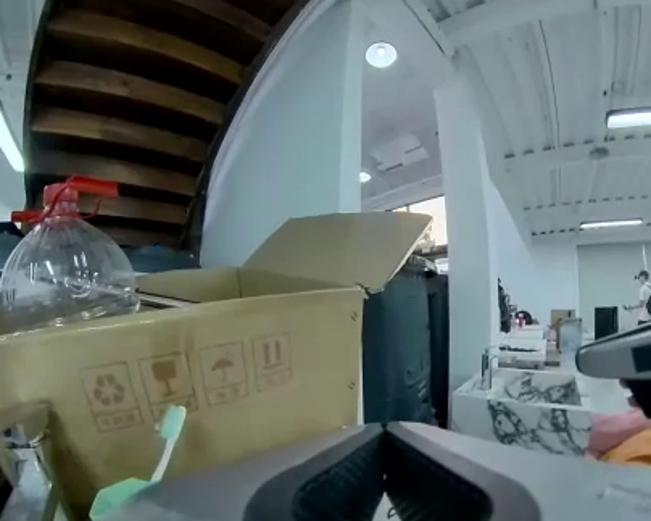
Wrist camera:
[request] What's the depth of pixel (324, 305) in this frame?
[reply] 33.3 centimetres
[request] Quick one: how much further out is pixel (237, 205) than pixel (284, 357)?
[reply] 117.0 centimetres
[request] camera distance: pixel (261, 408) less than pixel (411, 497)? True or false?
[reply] False
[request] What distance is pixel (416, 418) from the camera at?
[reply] 86.8 centimetres
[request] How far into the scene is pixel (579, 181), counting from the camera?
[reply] 215.0 centimetres
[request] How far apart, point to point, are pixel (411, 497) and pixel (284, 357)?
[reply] 24.8 centimetres
